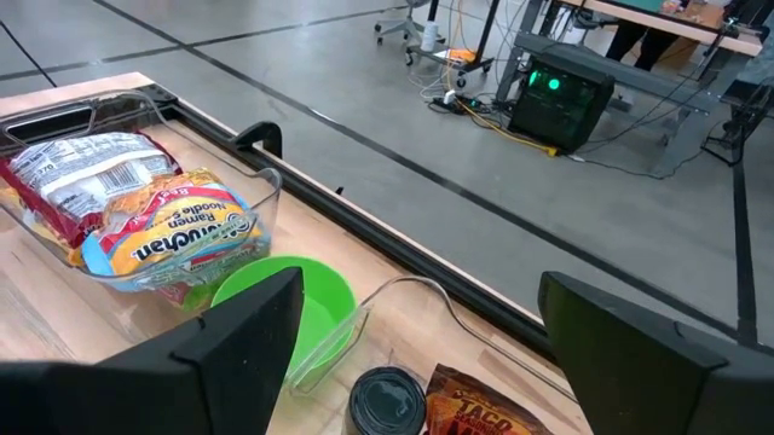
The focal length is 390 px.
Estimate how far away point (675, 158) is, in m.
2.780
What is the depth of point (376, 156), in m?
2.304
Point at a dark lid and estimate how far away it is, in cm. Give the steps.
Location: (387, 399)
Edge pixels: (348, 400), (425, 400)
Size in the image = 425 - 348 = 77 px
Real size ≈ 4.3 cm
Depth = focal length · real size / size in the image = 390 · 4.3 / 77 = 21.8 cm
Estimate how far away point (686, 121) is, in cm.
265.2
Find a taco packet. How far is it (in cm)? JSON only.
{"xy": [484, 412], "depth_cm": 24.6}
